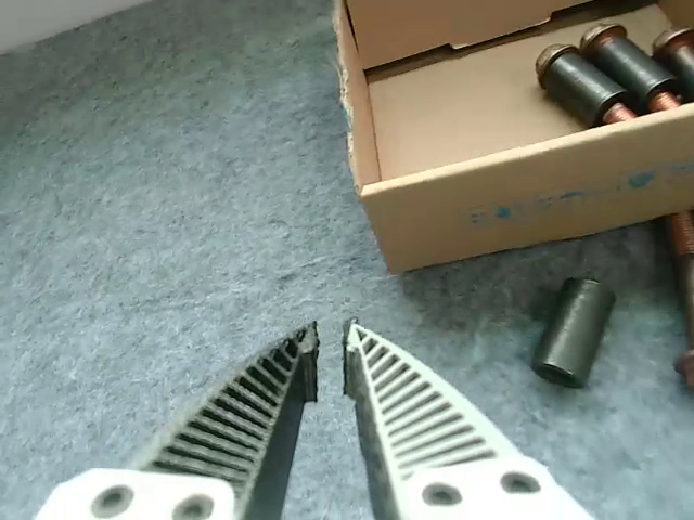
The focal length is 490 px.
Prompt: Answer this for the image: the carpet at (x=164, y=217) closer to the camera than the box at (x=510, y=207)? Reply YES or NO.
Response: NO

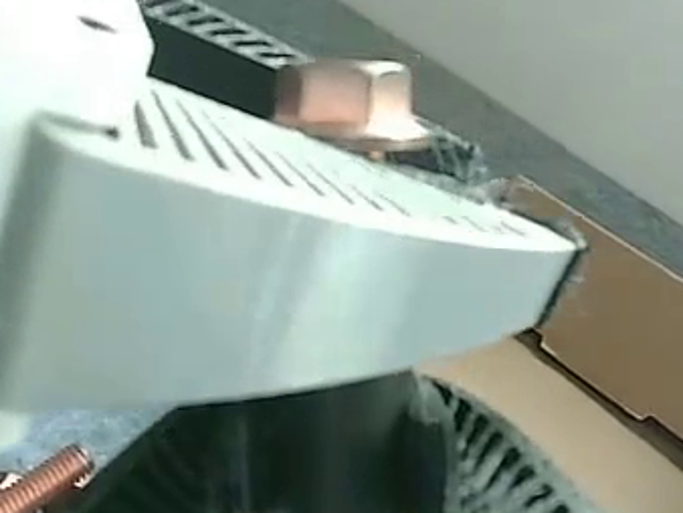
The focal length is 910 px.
Prompt: Answer this for the image: the black sleeve at (x=330, y=499) closer to the camera than the spot at (x=572, y=31)? Reply YES or NO.
Response: YES

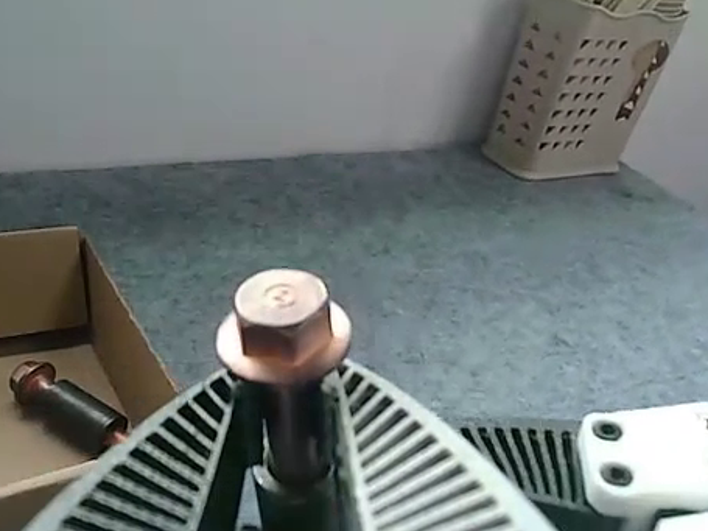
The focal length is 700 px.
Prompt: Answer this for the image: the bolt at (x=283, y=324) closer to the camera than the spot at (x=19, y=478)? Reply YES or NO.
Response: YES

